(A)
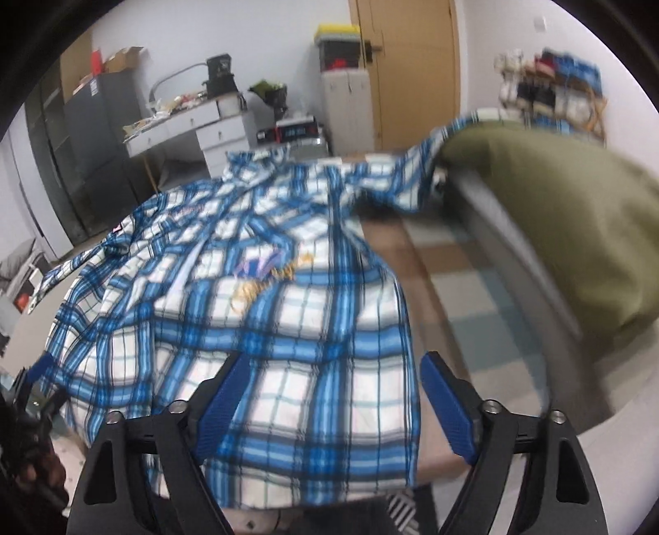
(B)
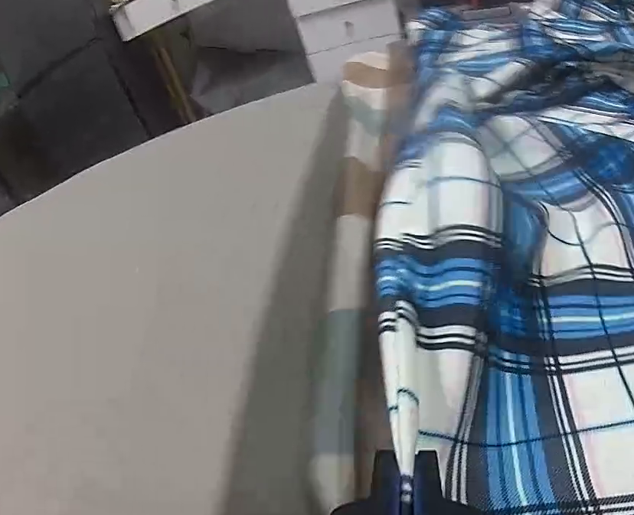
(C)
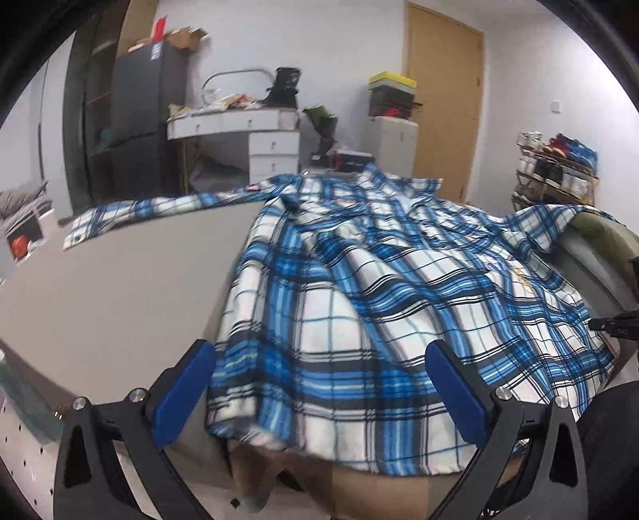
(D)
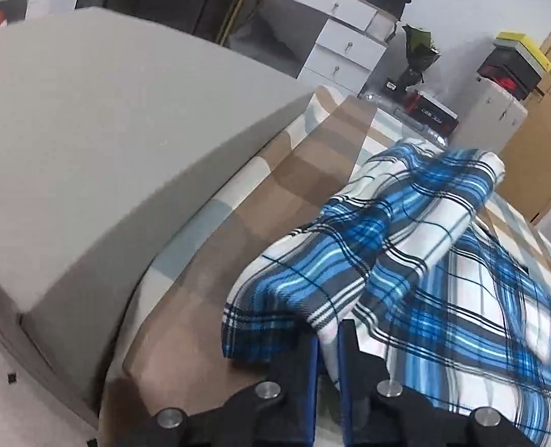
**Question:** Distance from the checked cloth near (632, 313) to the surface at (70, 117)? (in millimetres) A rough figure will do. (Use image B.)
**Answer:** 2016 millimeters

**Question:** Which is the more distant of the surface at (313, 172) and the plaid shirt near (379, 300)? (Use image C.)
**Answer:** the surface at (313, 172)

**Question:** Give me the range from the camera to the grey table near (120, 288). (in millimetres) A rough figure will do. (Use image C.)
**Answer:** 155 millimeters

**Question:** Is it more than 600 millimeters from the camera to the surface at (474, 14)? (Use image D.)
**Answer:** yes

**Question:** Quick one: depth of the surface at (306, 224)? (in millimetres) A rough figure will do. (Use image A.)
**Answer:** 369 millimeters

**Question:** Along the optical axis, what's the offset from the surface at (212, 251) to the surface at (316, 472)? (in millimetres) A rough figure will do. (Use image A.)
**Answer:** -209 millimeters

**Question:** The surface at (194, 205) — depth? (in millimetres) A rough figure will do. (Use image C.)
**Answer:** 289 millimeters

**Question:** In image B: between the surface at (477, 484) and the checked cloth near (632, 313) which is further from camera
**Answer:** the checked cloth near (632, 313)

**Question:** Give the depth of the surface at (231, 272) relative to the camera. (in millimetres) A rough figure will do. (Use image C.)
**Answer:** 190 millimeters

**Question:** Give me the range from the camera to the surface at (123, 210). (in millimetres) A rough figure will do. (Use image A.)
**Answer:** 1439 millimeters

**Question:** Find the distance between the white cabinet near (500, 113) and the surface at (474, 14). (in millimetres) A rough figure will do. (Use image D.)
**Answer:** 758 millimeters

